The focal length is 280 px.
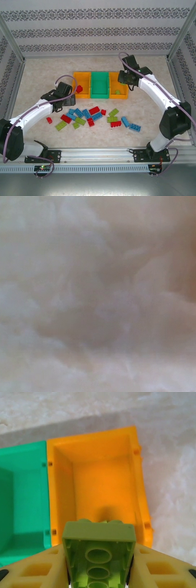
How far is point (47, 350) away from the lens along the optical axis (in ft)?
0.657

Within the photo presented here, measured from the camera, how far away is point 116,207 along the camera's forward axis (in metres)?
0.218

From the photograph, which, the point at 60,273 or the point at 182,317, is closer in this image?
the point at 182,317

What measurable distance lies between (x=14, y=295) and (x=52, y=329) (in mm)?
38

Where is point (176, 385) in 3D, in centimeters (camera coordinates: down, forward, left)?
(6.1, 18.0, -5.3)

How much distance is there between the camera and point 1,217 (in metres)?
0.231

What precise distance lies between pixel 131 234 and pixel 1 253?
98mm

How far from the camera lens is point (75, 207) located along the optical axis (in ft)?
0.732

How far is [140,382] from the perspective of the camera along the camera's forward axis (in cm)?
18.4

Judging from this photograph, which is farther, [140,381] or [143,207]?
[143,207]

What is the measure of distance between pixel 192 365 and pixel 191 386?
1.3cm

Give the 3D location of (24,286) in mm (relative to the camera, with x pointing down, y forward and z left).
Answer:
(-5, 215, 53)

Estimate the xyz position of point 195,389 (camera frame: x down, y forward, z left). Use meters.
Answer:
(0.063, 0.177, -0.065)

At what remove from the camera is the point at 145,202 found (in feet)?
0.704

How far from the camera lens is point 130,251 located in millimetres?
207

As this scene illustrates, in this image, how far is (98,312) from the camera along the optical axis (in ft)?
0.658

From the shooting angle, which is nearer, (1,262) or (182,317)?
(182,317)

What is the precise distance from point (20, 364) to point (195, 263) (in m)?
0.143

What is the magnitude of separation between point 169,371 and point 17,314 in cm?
11.5

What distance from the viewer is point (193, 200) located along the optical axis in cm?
20.9

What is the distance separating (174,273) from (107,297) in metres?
0.050
